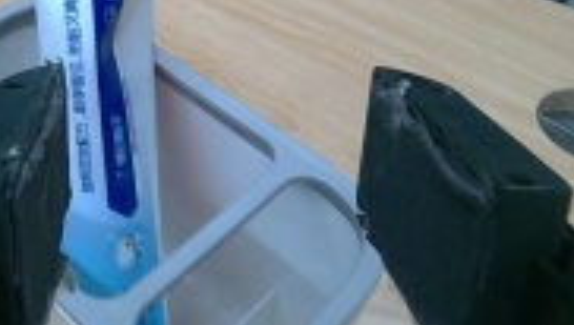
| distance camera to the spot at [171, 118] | 22.0 cm. |
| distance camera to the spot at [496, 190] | 7.7 cm. |
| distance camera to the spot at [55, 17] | 16.2 cm. |
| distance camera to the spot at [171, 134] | 22.5 cm. |
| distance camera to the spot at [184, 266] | 16.6 cm. |
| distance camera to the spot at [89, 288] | 20.2 cm. |
